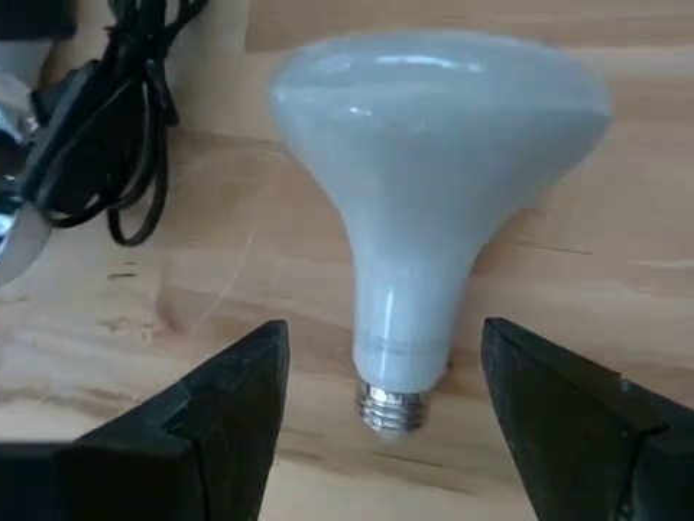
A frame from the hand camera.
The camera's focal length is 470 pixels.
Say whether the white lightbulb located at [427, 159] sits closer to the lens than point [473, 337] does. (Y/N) Y
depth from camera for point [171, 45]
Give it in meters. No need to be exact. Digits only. 0.20
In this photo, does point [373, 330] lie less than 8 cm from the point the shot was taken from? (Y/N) N
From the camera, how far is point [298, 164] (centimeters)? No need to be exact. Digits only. 19
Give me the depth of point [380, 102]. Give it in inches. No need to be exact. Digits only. 4
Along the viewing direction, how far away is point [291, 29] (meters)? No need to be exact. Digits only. 0.19
